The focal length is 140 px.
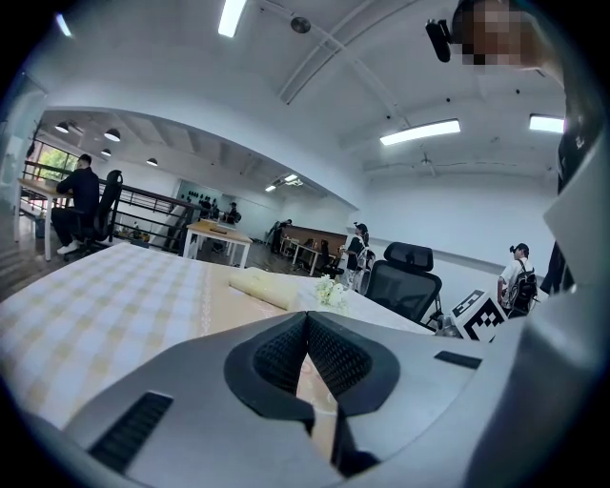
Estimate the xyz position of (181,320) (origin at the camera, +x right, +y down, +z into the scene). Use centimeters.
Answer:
(-25.4, 16.3, 22.1)

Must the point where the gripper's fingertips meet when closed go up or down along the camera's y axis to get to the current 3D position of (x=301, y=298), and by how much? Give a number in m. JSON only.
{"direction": "down", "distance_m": 0.170}

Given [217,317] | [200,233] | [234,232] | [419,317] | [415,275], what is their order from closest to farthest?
[217,317] < [419,317] < [415,275] < [200,233] < [234,232]

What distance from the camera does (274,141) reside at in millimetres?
2424

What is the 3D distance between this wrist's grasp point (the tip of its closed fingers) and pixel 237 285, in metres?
0.420

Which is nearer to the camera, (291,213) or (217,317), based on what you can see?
(217,317)

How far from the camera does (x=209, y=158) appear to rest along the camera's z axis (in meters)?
4.032

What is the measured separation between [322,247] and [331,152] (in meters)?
2.471

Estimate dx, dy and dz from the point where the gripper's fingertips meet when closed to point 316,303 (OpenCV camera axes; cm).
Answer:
(4.0, 18.8, 42.6)

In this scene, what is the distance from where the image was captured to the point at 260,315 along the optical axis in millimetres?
350

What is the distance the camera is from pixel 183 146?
3.285 metres

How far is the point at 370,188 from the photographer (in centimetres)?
394.9

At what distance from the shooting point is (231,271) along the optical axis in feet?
1.934

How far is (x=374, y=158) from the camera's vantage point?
3309 millimetres

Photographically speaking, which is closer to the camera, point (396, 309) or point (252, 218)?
point (396, 309)

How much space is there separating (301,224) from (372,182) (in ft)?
9.654

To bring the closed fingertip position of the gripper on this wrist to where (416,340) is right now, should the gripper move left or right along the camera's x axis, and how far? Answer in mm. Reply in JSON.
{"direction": "right", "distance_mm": 46}

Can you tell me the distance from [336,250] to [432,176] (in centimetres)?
326.7

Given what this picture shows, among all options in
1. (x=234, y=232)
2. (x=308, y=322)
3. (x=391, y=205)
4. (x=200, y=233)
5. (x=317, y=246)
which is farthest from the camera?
(x=317, y=246)

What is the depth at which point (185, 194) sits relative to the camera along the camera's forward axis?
395.0 centimetres

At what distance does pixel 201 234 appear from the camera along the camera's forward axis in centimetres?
148.5

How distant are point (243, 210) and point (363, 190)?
13.773 feet

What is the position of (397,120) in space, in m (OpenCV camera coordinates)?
(1.751, -2.287, 1.933)

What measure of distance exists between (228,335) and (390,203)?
13.535ft

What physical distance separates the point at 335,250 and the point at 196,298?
4326 mm

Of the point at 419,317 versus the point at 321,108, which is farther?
the point at 321,108

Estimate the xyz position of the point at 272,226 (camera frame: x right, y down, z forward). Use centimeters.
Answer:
(-129.6, -62.5, 562.5)
